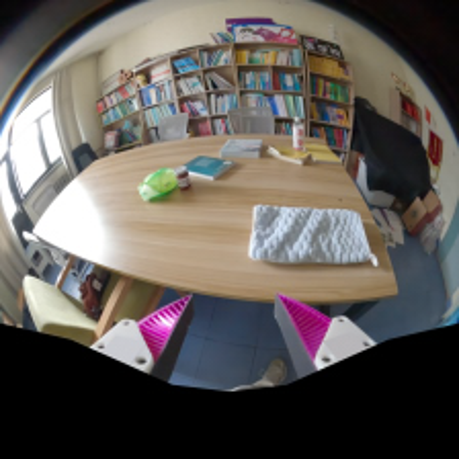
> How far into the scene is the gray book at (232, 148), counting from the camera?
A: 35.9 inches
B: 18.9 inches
A: 35.9 inches
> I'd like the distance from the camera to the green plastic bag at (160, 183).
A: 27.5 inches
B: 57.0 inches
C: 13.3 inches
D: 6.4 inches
A: 27.5 inches
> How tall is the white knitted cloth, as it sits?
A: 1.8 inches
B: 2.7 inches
A: 1.8 inches
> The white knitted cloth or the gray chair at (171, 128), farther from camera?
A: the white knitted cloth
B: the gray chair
B: the gray chair
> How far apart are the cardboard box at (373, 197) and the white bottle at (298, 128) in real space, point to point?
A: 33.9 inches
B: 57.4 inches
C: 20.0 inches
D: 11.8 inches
B: 57.4 inches
